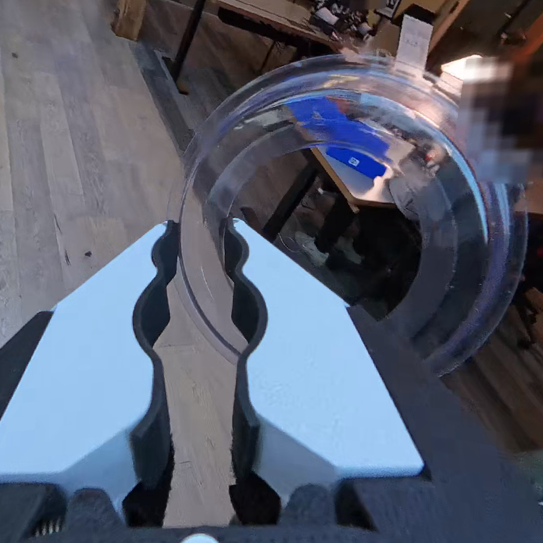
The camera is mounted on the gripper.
How far is point column 354, row 94 from point column 8, row 200?
(a) 2.08 metres (b) 3.76 metres (c) 12.30 metres (d) 6.80 metres
a
Which one is more in the foreground, point column 91, row 350 or point column 99, row 132?
(a) point column 91, row 350 (b) point column 99, row 132
a
Give me the depth of point column 127, row 393.
(a) 0.07 metres (b) 0.12 metres
a
Of the two, point column 60, row 8 and point column 105, row 195, which is closest to the camera?
(a) point column 105, row 195 (b) point column 60, row 8
a
